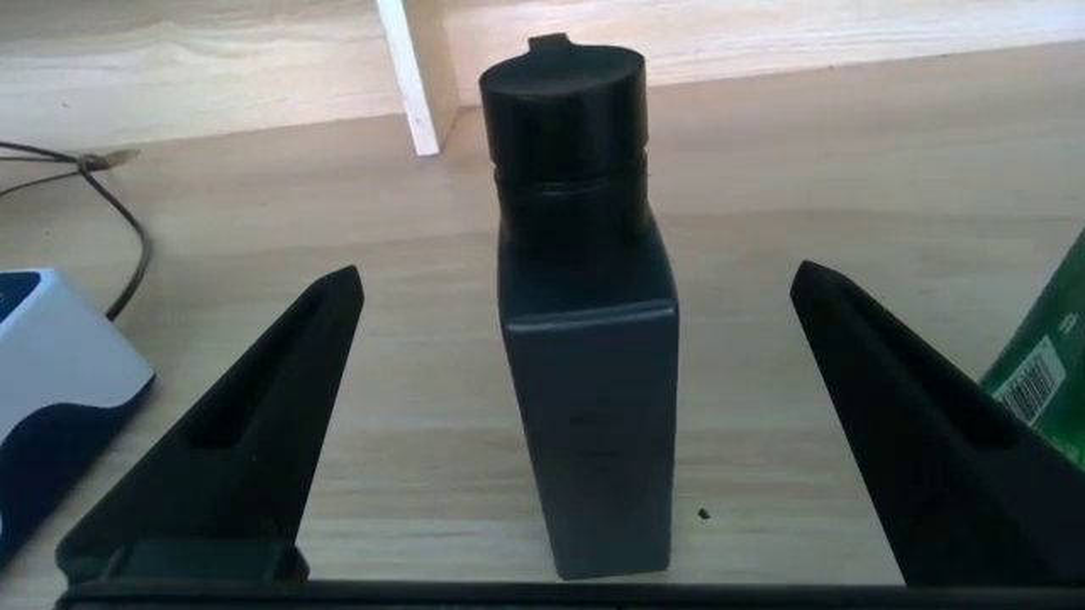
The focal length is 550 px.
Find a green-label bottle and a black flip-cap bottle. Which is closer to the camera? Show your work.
Green-label bottle: at (1045, 365), depth: about 13.1 cm
Black flip-cap bottle: at (582, 341), depth: about 10.4 cm
Compare the depths: 10.4 < 13.1
Answer: black flip-cap bottle
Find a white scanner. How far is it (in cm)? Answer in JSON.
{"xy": [53, 399], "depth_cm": 21.2}
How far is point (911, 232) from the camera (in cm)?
29.2
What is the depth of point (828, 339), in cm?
10.6
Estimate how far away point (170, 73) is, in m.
0.51
